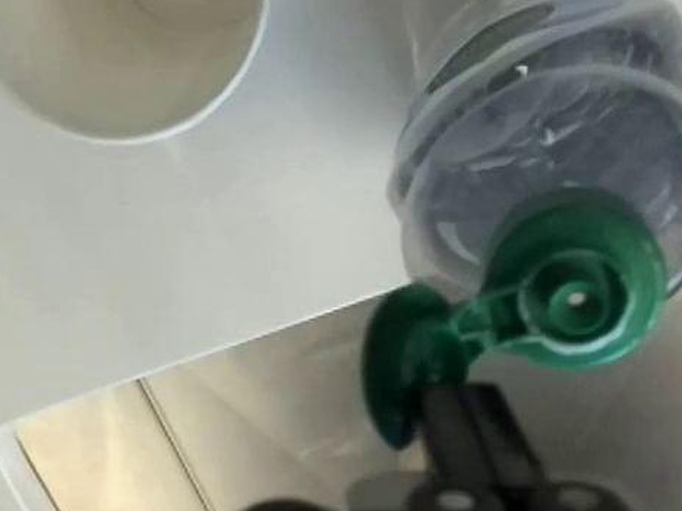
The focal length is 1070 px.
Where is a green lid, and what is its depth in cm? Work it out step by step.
Location: (562, 306)
Opposite edges: (365, 390), (655, 244)
Span in the image = sqrt((655 - 365)**2 + (390 - 244)**2) = 325 px
Physical span ~ 5.4 cm
Depth = focal length * physical span / span in the image = 1070 * 5.4 / 325 = 17.8 cm
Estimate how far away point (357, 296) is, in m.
0.43
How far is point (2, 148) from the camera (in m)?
0.43
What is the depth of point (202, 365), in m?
0.65
